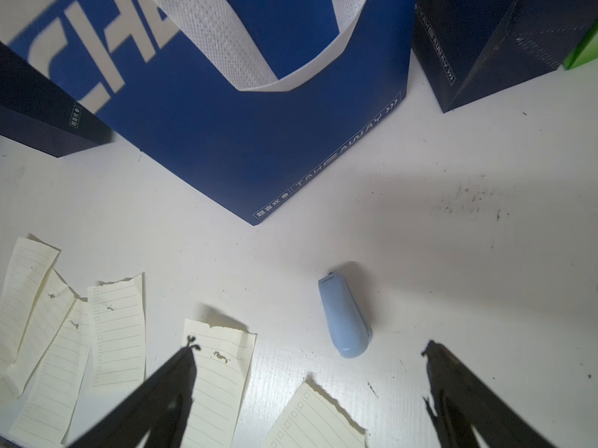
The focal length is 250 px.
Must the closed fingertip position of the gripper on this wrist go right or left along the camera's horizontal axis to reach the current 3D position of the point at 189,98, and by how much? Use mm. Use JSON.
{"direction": "left", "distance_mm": 64}

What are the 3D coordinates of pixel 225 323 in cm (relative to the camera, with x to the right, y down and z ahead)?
(-7.2, 9.2, 25.3)

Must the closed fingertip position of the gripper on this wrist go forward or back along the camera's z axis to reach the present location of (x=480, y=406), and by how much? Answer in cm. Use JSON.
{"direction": "back", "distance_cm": 2.8}

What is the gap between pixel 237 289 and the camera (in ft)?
0.843

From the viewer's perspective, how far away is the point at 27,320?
1.069ft

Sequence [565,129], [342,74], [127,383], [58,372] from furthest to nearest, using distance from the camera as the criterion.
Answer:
[58,372] → [127,383] → [565,129] → [342,74]

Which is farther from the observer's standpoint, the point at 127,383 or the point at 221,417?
the point at 127,383

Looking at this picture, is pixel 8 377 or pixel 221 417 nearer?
pixel 221 417

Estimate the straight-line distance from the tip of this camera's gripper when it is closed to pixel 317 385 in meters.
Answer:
0.148

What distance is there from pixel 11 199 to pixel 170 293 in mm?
319

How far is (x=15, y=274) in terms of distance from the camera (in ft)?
1.140

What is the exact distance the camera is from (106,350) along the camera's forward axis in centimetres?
28.6

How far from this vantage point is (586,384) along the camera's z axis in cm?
17.1

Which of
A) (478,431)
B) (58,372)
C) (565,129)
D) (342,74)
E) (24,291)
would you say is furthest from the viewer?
(24,291)

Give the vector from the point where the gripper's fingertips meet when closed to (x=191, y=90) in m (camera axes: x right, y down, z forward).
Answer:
(-0.062, -0.117, 0.042)

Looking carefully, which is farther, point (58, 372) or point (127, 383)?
point (58, 372)

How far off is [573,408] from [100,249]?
466 millimetres

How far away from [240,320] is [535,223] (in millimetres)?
269

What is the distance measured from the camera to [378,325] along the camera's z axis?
215 millimetres

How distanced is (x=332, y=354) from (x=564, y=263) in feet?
0.637

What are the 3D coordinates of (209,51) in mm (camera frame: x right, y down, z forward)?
(-46, -84, 130)

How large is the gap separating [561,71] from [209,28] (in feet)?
0.972

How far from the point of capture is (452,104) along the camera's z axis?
0.725 ft

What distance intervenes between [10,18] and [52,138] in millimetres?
296

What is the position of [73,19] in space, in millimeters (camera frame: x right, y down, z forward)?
(-90, -77, 102)

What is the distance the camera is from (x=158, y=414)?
7.9 cm

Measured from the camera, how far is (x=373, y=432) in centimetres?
20.1
